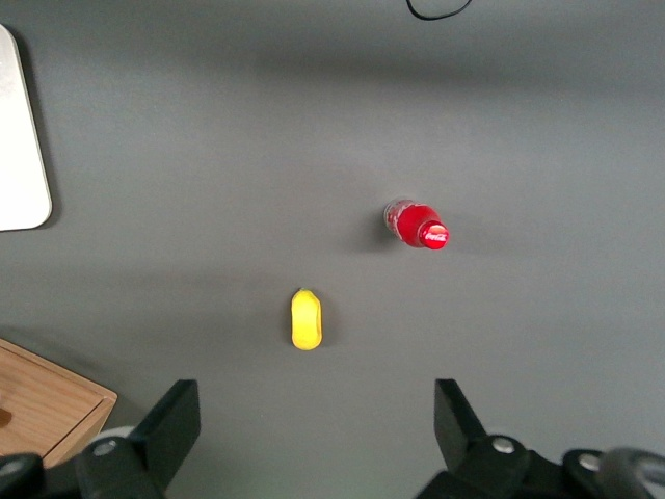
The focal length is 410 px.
In camera coordinates, the point at (x=454, y=272) has a depth of 62 cm.
Compared with the point at (x=349, y=86), the point at (x=482, y=344) is farther from the lens by 9 cm.
The point at (x=261, y=198) is at a depth of 58 cm.
The depth of the point at (x=317, y=386) is 65 cm.
